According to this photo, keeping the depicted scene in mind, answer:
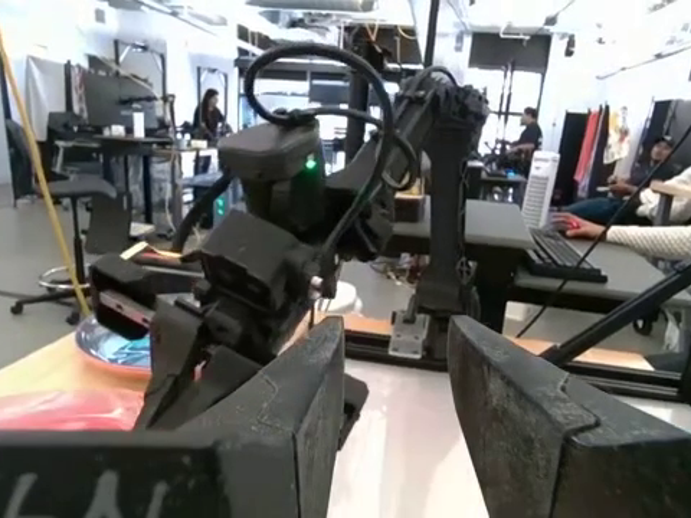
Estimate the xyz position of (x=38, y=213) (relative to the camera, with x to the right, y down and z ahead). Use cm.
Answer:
(-320.3, -47.2, 489.1)

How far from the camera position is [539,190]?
3.140 metres

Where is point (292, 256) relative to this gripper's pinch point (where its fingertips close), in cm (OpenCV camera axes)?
(-4.1, -2.1, 15.1)

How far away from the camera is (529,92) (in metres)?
5.325

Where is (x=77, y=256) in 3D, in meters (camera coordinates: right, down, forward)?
(-1.681, -0.013, 2.938)

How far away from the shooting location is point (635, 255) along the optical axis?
1254mm

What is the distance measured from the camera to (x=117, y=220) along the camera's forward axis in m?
3.274

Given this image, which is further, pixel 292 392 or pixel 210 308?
pixel 210 308

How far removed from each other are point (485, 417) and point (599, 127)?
20.005 ft

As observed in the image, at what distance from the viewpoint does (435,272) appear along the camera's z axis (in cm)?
66.9

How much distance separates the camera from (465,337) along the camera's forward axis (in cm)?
9.1

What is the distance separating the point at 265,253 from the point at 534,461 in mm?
207

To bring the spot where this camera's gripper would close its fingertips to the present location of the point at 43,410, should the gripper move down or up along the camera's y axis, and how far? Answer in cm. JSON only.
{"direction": "down", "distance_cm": 8.3}

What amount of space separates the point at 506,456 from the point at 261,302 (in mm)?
204

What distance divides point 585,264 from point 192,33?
17.389 ft

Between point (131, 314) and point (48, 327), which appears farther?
point (48, 327)

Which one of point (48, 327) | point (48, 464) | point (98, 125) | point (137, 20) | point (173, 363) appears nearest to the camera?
point (48, 464)

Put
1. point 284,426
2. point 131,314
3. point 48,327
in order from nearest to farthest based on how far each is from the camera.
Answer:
point 284,426, point 131,314, point 48,327

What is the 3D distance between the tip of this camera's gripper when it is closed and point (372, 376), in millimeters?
591

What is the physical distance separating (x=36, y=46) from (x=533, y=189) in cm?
508.4

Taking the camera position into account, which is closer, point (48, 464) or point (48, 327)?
point (48, 464)

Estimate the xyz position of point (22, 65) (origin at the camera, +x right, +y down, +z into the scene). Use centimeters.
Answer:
(-330.6, -198.2, 480.8)

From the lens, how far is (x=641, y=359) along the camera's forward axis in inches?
30.24

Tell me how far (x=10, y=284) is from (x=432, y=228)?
3307mm

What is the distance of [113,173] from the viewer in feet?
12.305

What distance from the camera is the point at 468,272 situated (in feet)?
2.199

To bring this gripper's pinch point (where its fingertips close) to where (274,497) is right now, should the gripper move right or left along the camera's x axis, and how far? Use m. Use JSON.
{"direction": "left", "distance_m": 0.020}
